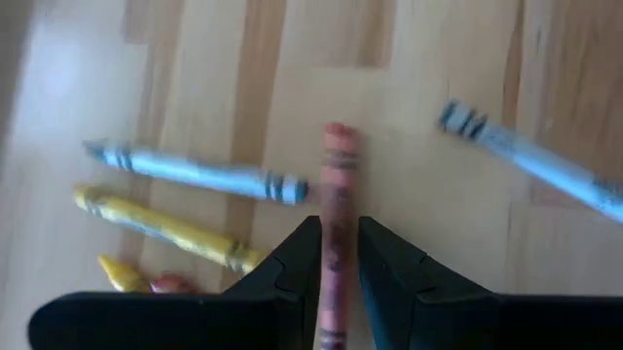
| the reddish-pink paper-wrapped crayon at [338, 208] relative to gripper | left: 1 mm, then up: 6 mm, then forward: 7 mm |
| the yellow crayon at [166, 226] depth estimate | 118 mm |
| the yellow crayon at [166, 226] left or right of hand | left |
